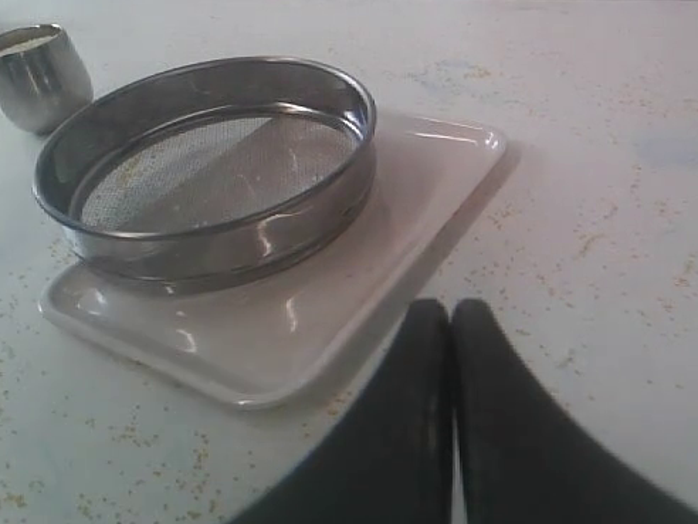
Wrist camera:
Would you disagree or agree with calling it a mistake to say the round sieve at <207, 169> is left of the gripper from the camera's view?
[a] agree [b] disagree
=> [b] disagree
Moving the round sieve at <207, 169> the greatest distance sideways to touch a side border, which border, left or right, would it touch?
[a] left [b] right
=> [b] right
